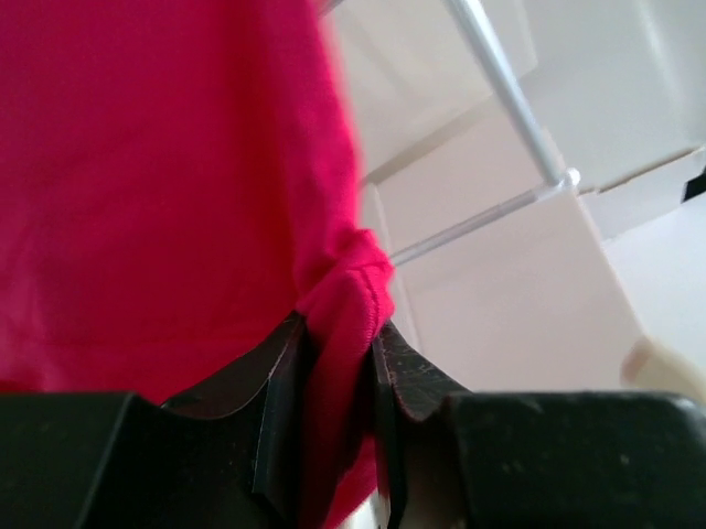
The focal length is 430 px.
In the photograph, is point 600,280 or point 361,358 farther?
point 600,280

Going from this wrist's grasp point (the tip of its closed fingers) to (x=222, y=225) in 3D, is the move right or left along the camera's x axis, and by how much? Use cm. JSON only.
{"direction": "left", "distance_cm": 5.0}

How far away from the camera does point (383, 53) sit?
678 millimetres

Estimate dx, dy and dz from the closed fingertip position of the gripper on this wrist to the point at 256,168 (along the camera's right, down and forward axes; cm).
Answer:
(-3.5, -5.8, 2.5)

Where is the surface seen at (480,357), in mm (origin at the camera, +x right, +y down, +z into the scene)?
(230, 161, 796)

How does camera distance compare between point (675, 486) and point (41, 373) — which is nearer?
point (675, 486)

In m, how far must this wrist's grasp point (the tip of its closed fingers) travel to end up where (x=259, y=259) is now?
0.047

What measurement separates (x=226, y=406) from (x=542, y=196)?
26.29 inches

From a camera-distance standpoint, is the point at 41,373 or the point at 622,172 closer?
the point at 41,373

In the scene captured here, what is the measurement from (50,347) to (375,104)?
0.693 metres

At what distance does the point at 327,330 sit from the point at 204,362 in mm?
80

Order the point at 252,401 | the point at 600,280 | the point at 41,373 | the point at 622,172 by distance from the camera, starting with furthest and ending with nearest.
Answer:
the point at 622,172 > the point at 600,280 > the point at 41,373 > the point at 252,401

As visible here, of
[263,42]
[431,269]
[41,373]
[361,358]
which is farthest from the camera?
[431,269]

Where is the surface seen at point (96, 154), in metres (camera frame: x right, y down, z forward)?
(-0.114, -0.051, 0.188)

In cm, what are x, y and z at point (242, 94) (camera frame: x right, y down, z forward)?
(-4.6, -7.2, 17.4)

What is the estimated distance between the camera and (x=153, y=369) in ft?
0.601

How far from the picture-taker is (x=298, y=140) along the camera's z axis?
14.9 cm

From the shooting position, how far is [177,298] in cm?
18.5

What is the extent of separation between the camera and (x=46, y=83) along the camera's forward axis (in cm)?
18.8

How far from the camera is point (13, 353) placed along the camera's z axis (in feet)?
0.645

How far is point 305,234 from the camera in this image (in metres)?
0.144

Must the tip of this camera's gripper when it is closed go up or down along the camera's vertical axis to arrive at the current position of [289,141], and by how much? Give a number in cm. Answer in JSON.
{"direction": "up", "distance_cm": 6.2}

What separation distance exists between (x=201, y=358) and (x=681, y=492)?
0.570 feet

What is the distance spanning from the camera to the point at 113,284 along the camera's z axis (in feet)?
0.620

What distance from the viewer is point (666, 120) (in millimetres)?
1136

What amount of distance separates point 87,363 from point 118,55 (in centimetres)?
13.6

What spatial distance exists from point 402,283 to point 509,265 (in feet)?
0.728
